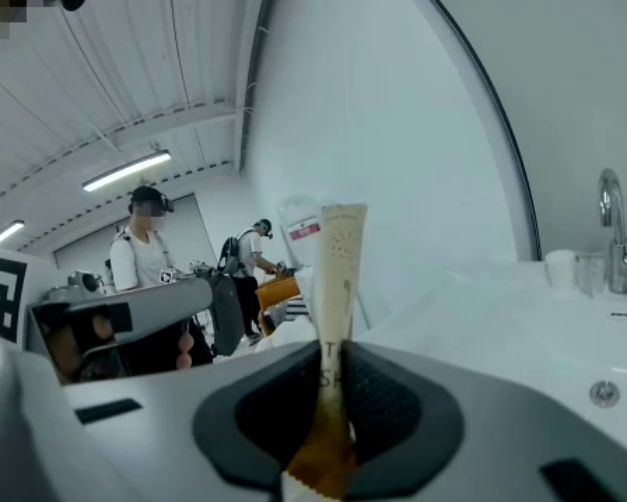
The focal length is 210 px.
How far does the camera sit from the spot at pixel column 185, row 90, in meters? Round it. About 1.70 m from the camera.
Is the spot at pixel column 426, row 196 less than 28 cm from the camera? Nope.
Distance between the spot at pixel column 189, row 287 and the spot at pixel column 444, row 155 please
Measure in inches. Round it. Around 27 in.
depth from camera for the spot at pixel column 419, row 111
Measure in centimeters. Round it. Around 53 cm.
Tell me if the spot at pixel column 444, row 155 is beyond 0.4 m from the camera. Yep.
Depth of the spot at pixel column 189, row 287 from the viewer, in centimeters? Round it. It's 15 cm away.
